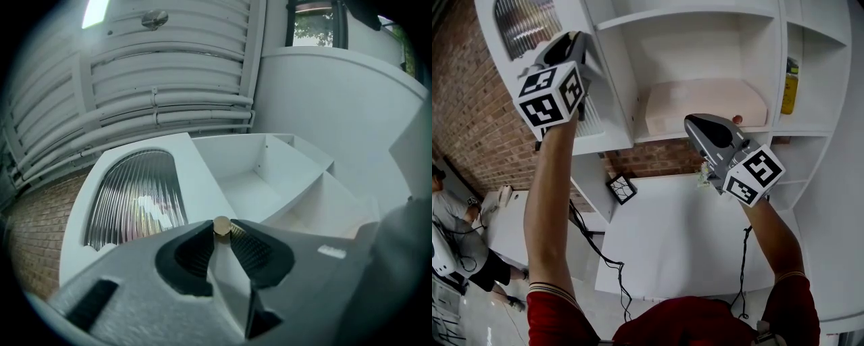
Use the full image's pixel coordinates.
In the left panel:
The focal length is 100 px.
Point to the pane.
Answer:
[134,195]

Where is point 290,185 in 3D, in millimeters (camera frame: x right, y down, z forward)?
(348, 66, 424)

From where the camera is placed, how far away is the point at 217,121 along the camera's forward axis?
1.019 m

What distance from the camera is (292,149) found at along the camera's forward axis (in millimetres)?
389

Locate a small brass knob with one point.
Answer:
(221,225)

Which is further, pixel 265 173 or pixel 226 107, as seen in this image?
pixel 226 107

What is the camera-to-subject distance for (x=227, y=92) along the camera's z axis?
1.167m

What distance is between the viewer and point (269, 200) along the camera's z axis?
46.5cm

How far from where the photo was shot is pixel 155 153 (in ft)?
0.759

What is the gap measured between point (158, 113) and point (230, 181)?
0.793 meters

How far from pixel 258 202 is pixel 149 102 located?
1.003 metres

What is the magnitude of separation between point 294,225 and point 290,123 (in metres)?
0.981

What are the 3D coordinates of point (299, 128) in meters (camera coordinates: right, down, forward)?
(0.799, -0.425, 0.785)

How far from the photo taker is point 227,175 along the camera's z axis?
0.548 m

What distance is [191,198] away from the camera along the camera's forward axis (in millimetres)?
141

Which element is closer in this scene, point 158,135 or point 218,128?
point 158,135

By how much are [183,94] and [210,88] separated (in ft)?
1.839

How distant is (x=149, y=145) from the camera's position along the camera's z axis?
0.244 metres

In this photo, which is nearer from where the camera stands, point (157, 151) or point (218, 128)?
point (157, 151)
